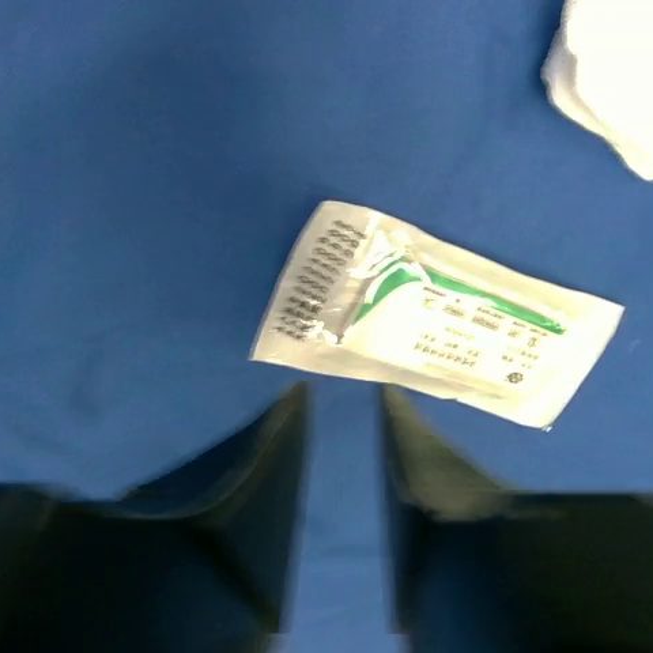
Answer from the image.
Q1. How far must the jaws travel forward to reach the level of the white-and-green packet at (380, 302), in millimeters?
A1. ~37 mm

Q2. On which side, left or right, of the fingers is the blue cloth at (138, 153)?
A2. left

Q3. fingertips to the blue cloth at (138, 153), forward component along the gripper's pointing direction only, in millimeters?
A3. ~40 mm

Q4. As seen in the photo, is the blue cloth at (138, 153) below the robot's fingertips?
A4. no

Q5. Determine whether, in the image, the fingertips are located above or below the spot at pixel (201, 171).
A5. below

